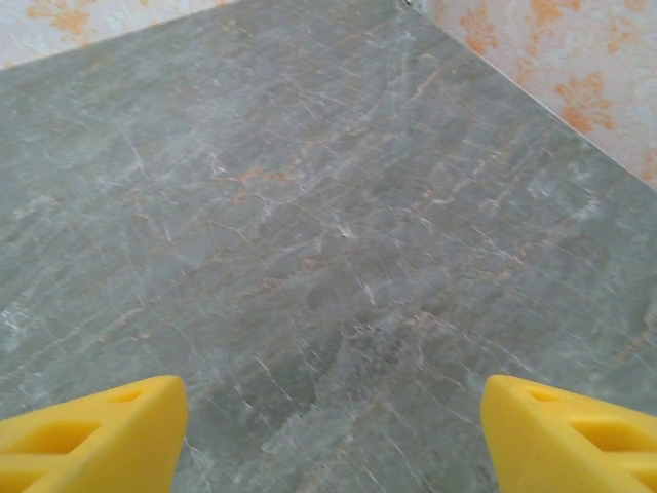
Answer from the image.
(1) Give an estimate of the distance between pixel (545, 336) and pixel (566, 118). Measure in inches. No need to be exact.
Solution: About 9 in.
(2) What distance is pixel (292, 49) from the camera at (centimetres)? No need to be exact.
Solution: About 35 cm.
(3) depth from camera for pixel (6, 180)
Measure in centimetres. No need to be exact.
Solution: About 28 cm.
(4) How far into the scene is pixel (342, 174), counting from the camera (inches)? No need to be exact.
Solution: About 10 in.
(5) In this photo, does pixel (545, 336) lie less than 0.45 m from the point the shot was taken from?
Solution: Yes.
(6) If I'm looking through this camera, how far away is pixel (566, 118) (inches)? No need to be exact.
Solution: About 13 in.
